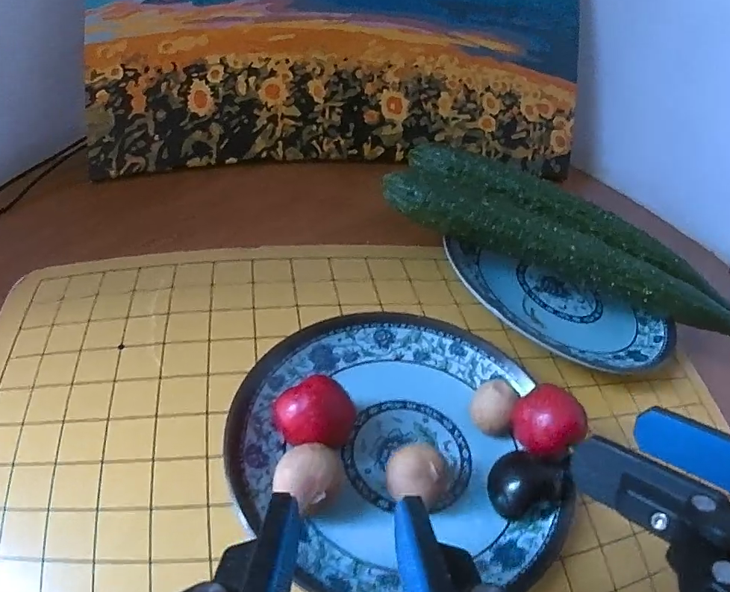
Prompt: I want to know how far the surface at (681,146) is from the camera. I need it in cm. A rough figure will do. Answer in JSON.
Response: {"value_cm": 44}

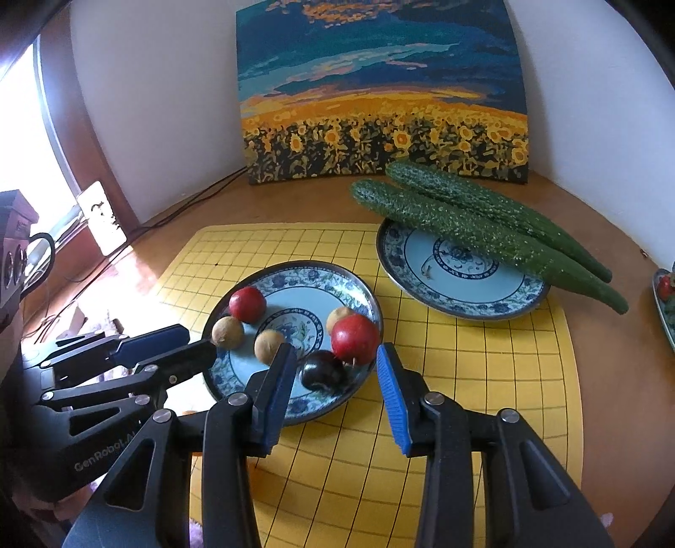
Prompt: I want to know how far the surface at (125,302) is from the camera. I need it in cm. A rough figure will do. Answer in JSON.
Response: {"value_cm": 28}

